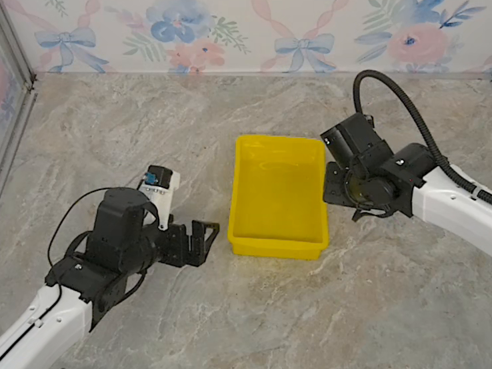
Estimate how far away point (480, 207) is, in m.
0.53
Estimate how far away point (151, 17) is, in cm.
113.6
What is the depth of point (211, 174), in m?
1.05
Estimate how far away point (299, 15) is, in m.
1.14
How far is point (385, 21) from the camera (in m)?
1.14
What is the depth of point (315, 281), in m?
0.91
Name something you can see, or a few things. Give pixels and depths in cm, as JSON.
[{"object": "yellow plastic bin", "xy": [278, 212], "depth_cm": 99.4}]
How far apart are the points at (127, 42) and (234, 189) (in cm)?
47.6
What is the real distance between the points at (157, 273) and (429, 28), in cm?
81.2
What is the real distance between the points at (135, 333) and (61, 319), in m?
0.34
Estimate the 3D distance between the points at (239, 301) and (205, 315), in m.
0.07
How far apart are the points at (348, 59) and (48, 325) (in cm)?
92.6
